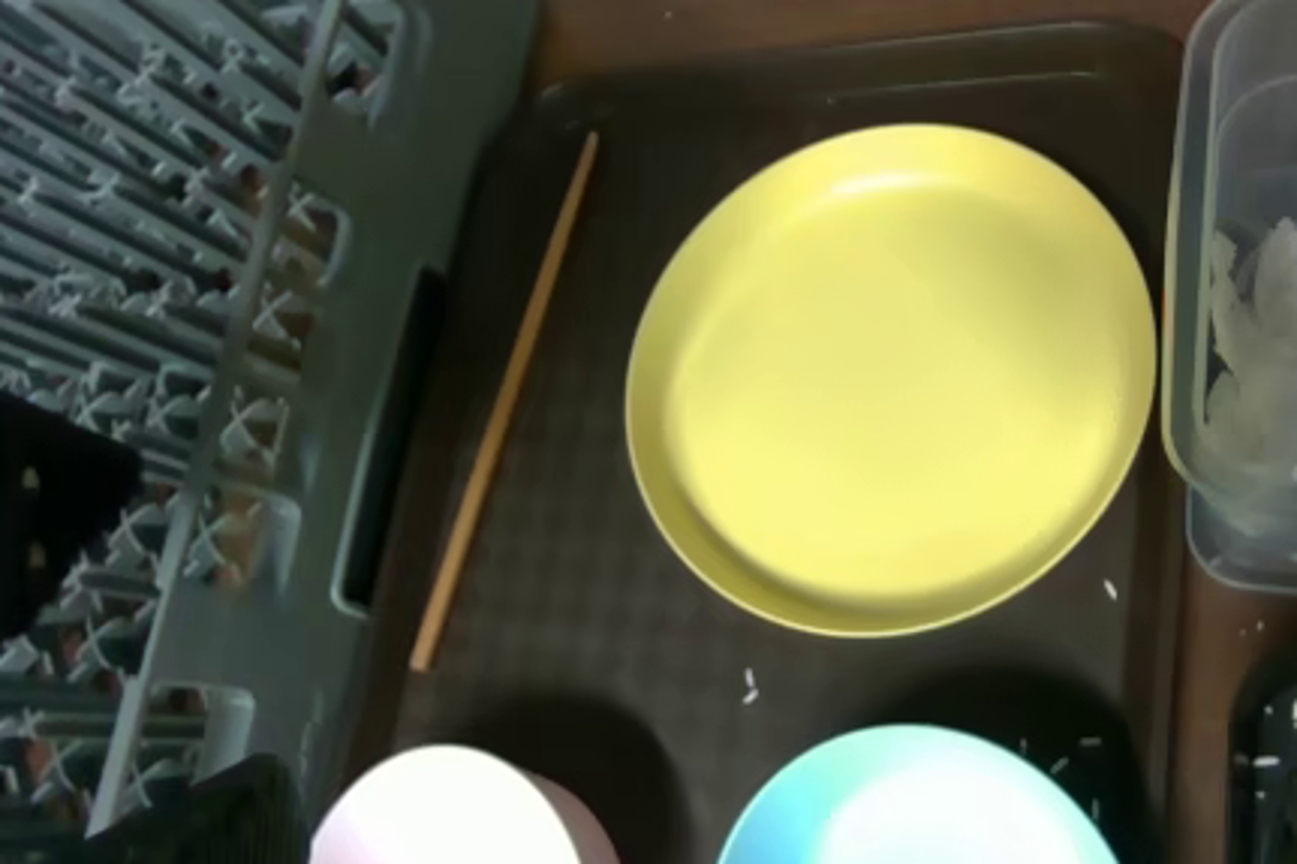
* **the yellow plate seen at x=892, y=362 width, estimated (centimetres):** 18.8
